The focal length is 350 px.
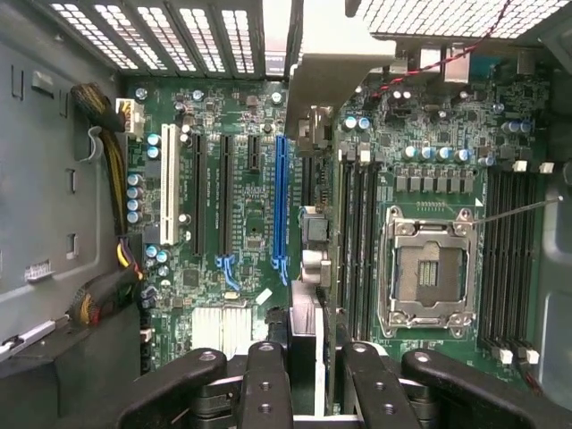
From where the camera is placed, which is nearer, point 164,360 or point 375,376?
point 375,376

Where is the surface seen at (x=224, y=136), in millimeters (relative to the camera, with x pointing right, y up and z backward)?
(-44, 60, -254)

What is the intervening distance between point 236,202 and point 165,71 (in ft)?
0.35

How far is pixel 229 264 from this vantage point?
10.19 inches

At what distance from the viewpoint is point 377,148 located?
0.877 ft

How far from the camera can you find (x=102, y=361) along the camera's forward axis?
0.19 m

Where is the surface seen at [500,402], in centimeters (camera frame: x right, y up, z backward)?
(5.0, -4.3, -8.0)

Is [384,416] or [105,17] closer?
[384,416]

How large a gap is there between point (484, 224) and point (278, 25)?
211 mm

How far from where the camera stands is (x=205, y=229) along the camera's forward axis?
26.5 cm

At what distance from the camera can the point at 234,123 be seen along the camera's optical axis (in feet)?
0.86

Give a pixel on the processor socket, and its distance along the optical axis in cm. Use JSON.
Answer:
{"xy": [428, 273], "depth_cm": 27.1}

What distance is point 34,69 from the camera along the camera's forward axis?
6.69 inches

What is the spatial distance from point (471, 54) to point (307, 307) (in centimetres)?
23.1

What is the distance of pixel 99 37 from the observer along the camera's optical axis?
0.20 metres

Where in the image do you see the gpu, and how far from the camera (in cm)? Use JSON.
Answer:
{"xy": [306, 325], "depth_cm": 12.1}

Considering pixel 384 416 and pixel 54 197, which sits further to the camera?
pixel 54 197

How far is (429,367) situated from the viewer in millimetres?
96

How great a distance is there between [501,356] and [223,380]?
0.824 feet
